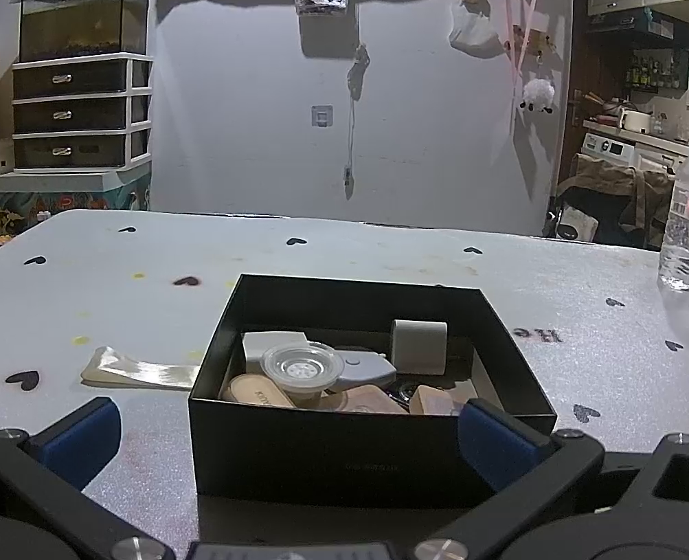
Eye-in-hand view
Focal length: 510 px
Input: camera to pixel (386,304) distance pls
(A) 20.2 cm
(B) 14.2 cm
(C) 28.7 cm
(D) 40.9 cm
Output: (D)
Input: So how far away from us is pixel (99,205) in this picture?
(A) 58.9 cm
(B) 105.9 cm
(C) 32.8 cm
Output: (B)
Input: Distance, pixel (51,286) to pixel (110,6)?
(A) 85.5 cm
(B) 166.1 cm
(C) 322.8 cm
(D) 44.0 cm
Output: (A)
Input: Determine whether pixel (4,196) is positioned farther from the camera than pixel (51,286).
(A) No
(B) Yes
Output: (B)
